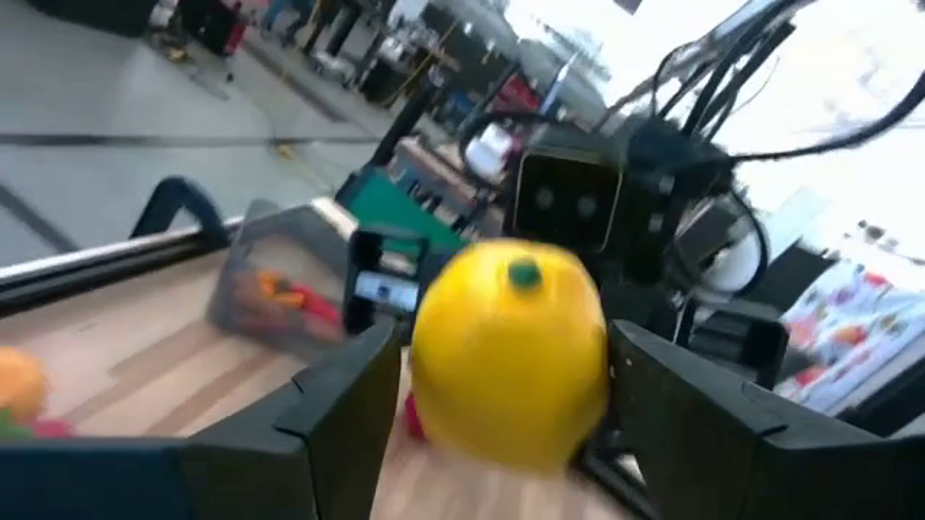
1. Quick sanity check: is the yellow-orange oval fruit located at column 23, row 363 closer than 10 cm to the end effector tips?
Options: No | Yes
No
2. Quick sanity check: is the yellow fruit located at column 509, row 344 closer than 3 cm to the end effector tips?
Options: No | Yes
Yes
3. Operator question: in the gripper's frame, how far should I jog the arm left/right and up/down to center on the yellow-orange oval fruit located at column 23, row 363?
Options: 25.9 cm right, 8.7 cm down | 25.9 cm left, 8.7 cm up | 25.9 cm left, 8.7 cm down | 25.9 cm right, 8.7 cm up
25.9 cm left, 8.7 cm down
